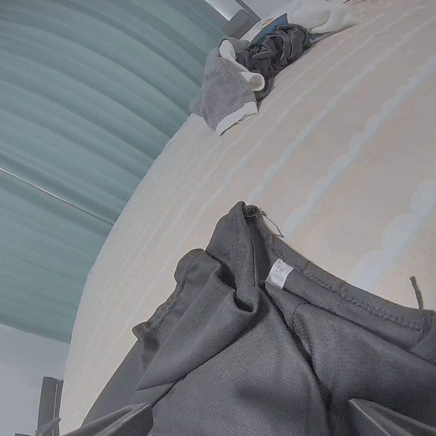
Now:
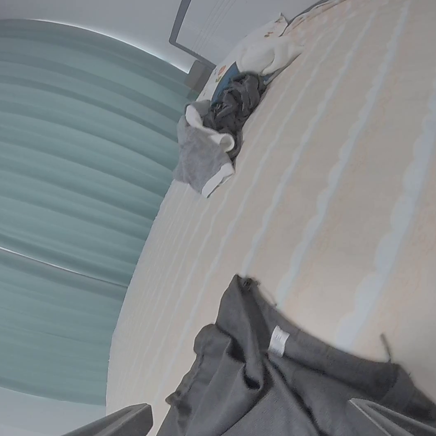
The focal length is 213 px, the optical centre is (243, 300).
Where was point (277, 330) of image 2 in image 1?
[279, 262]
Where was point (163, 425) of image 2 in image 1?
[125, 360]
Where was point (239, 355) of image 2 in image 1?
[229, 280]
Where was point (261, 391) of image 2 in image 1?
[251, 321]
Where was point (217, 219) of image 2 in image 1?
[229, 153]
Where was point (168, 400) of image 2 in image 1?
[135, 330]
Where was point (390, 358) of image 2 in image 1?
[420, 304]
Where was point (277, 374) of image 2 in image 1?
[273, 307]
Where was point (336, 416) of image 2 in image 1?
[342, 367]
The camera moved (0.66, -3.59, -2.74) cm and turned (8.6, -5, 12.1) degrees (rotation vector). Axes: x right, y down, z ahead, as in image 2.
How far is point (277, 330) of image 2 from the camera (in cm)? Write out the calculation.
Match in image 1: (279, 262)
Lens distortion: small
Corrected for the turn = (279, 262) rotated by (-8.6, 5, -12.1) degrees = (292, 285)
Disparity in y = 285 - 330 = -45 px
Pixels from centre = 285 - 300 = -15 px
Depth = (focal length * move down - pixels from centre * move ahead) / disparity = (213 * (-3.59) - (-15) * (-2.74)) / (-45) = (-764.67 - 41.1) / (-45) = -805.77 / (-45) = 17.9 cm
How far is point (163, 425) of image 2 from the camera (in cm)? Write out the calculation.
Match in image 1: (125, 360)
Lens distortion: too large to triangulate
Depth by eye: about 29.6 cm
